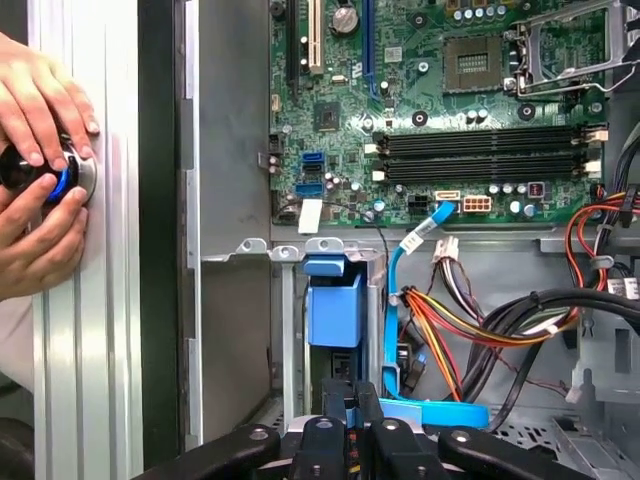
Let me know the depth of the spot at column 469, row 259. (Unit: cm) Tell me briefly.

The spot at column 469, row 259 has a depth from the camera of 30.3 cm.

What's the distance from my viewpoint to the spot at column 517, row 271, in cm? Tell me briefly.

Along the camera's viewing axis, the spot at column 517, row 271 is 29.8 cm out.

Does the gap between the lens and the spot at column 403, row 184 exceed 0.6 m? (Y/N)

N

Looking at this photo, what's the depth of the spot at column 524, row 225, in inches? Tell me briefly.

The distance between the lens and the spot at column 524, row 225 is 11.2 in.

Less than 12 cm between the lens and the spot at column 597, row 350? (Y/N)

N

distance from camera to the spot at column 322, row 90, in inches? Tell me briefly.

The estimated depth of the spot at column 322, row 90 from the camera is 12.5 in.

